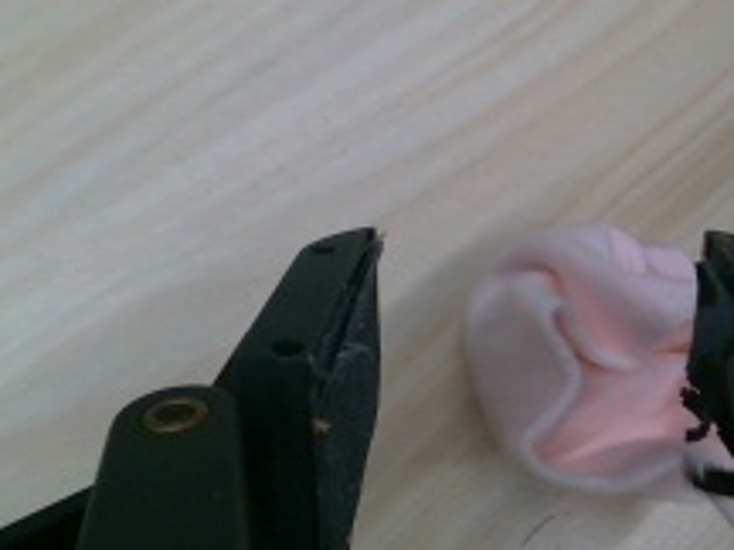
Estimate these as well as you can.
In this image, the depth of the surface at <327, 273> is roughly 93 millimeters.
From where the picture was taken, the surface at <141, 93> is about 167 millimeters away.
The range from the camera to the surface at <487, 86> is 172 millimeters.
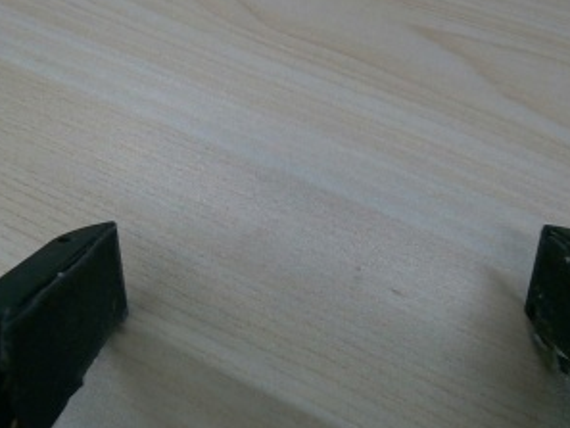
In this image, the depth of the surface at <269, 177> is roughly 113 millimeters.
From where the picture was taken, the surface at <219, 225> is about 107 millimeters away.
The range from the camera to the surface at <233, 85> is 128 millimeters.
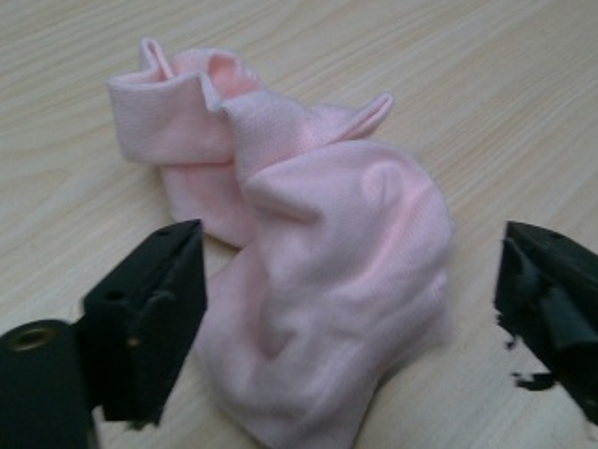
In this image, the depth of the surface at <247, 268> is roughly 116 millimeters.
From where the picture was taken, the surface at <555, 141> is about 177 millimeters away.
The range from the camera to the surface at <314, 369> is 108 millimeters.
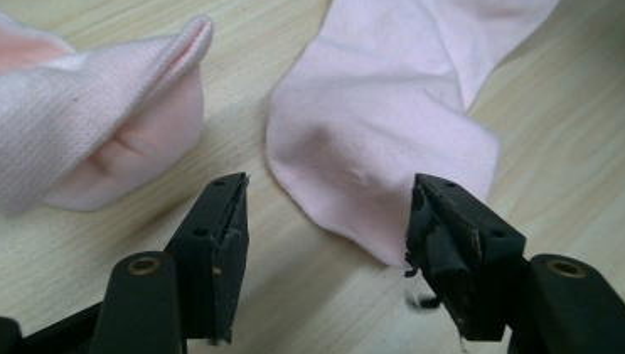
In this image, the depth of the surface at <32, 108> is roughly 76 millimeters.
From where the picture was taken, the surface at <614, 260> is about 152 millimeters away.
The range from the camera to the surface at <293, 260> is 123 millimeters.
